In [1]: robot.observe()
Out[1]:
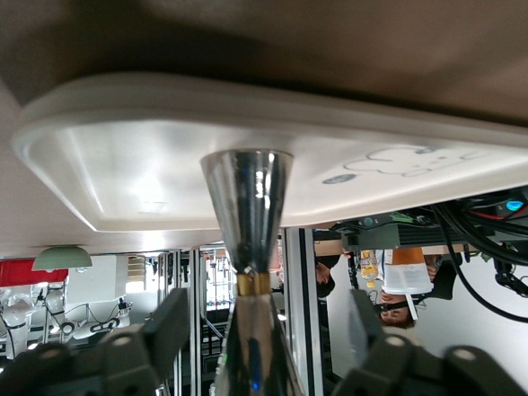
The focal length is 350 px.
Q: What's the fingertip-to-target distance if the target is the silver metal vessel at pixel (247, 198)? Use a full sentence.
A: The gap from the gripper tips to the silver metal vessel at pixel (247, 198) is around 6.2 centimeters.
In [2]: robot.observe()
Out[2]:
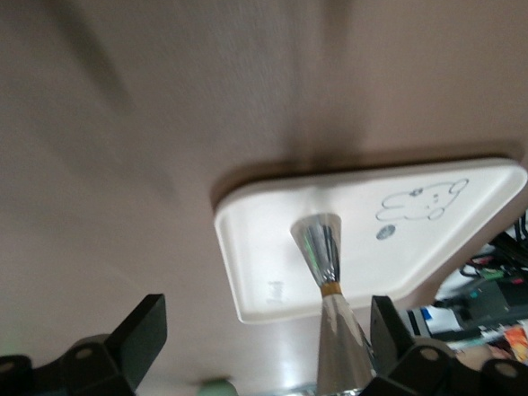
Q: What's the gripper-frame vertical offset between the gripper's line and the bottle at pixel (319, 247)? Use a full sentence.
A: In end-effector coordinates, the vertical delta from the gripper's pointing axis to the bottle at pixel (319, 247) is 0.8 centimeters up.
